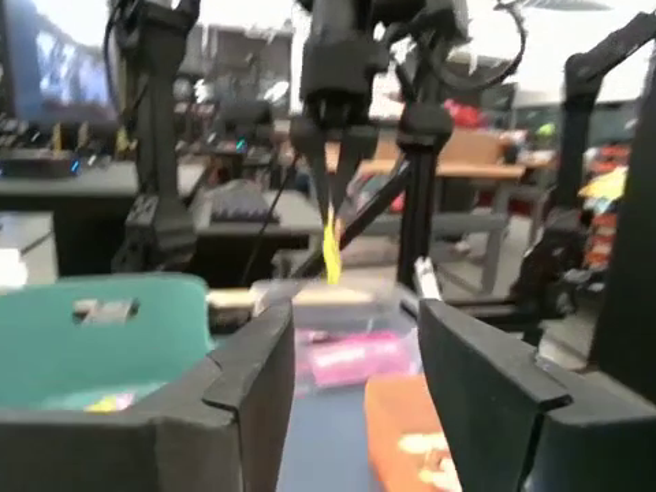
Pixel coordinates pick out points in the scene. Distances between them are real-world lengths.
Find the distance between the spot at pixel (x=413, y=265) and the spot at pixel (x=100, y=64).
Roughly 39.6 inches.
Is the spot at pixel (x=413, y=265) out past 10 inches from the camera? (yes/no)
Yes.
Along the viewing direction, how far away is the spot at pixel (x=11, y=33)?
30.4 inches or so.
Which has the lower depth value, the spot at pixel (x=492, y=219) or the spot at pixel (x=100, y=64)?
The spot at pixel (x=100, y=64) is the nearer one.
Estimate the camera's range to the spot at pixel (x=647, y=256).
I'd estimate 75.1 inches.
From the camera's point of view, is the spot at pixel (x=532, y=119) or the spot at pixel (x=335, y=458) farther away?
It would be the spot at pixel (x=532, y=119).
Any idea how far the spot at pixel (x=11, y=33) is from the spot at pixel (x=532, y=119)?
approx 163.7 inches
